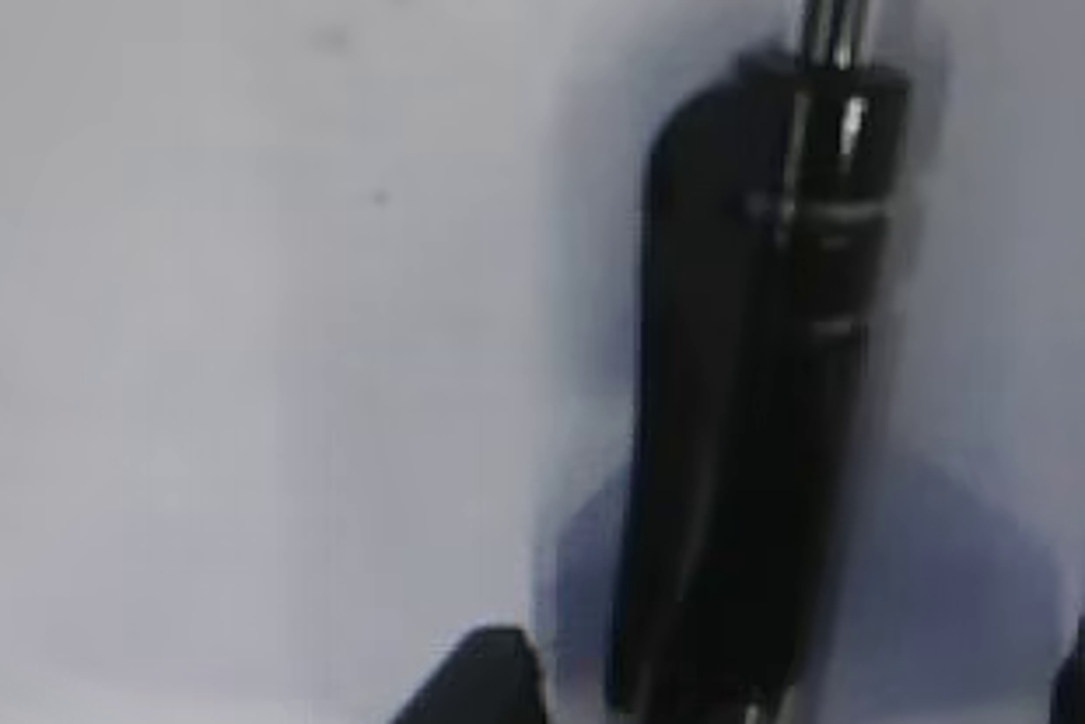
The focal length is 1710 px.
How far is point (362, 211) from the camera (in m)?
0.118
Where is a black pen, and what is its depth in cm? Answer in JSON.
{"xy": [775, 166], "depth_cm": 10.5}
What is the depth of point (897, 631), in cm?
12.3
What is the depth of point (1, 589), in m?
0.129
